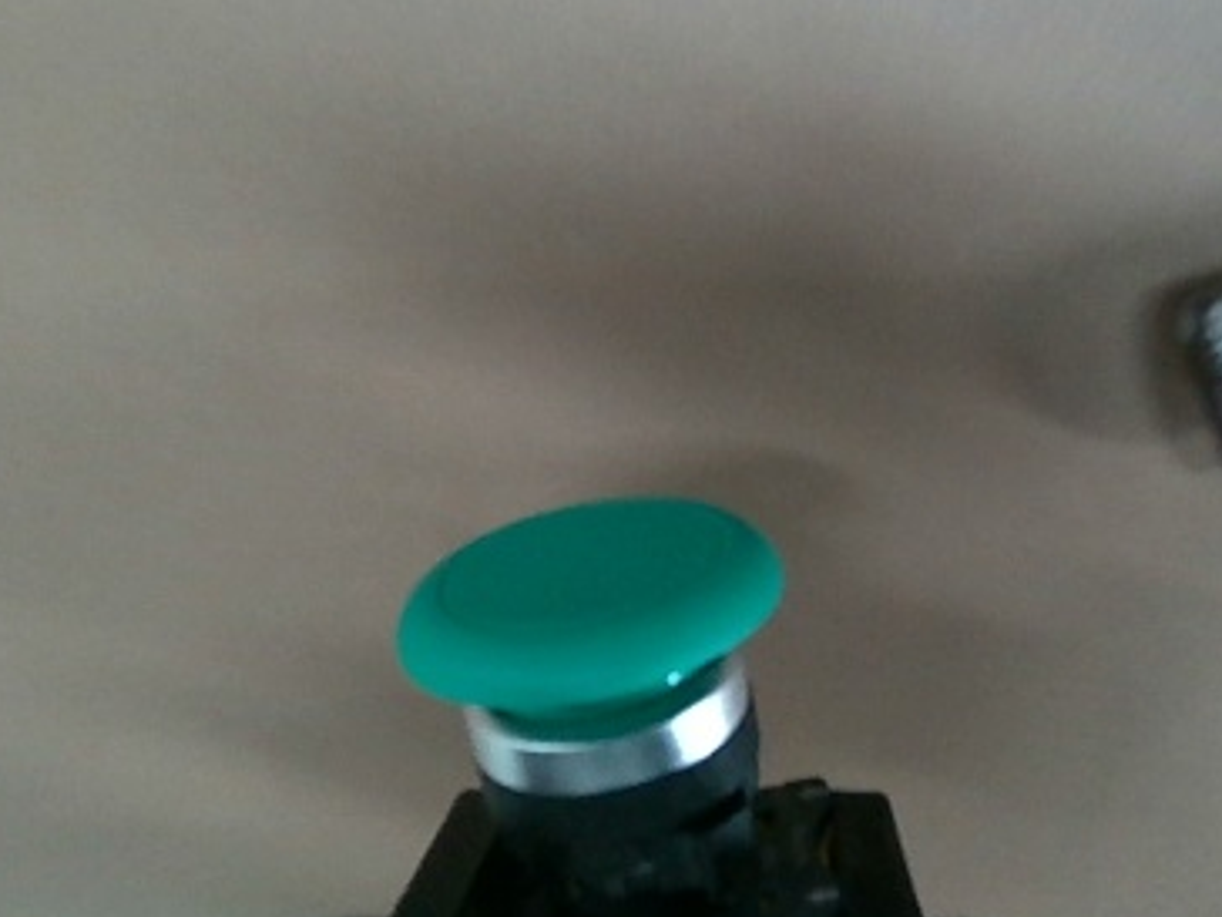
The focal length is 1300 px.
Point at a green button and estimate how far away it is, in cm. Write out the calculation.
Pixel: (582, 613)
Endpoints: (402, 665), (772, 554)
Size in pixels = √((772 - 402)² + (665 - 554)²) = 386 px
Actual size ≈ 4.0 cm
Distance = focal length × actual size / size in pixels = 1300 × 4.0 / 386 = 13.5 cm
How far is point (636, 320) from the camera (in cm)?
19.0
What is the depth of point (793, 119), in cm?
17.8
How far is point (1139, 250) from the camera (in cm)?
18.1
